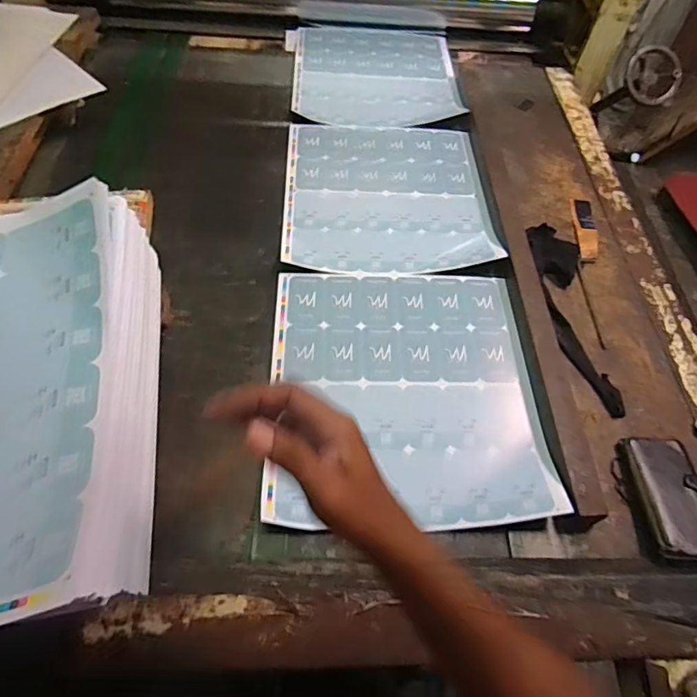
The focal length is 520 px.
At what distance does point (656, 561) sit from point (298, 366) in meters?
0.494

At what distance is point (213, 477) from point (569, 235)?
709mm

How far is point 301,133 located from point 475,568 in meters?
0.830

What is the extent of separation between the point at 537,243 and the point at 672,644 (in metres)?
0.579

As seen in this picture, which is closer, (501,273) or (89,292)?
(89,292)

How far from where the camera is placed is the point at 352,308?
78.4 cm

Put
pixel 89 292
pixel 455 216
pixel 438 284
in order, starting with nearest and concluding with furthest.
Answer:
pixel 89 292
pixel 438 284
pixel 455 216

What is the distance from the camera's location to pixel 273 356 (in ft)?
2.404

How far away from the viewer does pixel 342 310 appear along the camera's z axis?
0.781 metres

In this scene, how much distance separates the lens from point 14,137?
0.824m

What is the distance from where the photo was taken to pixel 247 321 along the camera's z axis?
30.23 inches

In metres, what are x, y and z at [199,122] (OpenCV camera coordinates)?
(-0.290, -0.441, 1.009)

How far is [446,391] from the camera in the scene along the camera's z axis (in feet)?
2.342

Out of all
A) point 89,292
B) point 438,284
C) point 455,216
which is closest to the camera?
point 89,292

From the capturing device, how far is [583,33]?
1191mm

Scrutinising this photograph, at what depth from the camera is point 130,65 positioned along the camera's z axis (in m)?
1.086

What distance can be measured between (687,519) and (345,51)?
114.5cm

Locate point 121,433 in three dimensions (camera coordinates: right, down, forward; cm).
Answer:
(-18.5, 6.9, 42.9)

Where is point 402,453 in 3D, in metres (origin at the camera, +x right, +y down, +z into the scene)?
(0.069, 0.133, 0.660)

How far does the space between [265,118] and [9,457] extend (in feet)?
2.789

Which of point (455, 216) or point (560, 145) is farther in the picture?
point (560, 145)

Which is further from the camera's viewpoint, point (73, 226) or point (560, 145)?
point (560, 145)

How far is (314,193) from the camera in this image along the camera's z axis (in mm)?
924
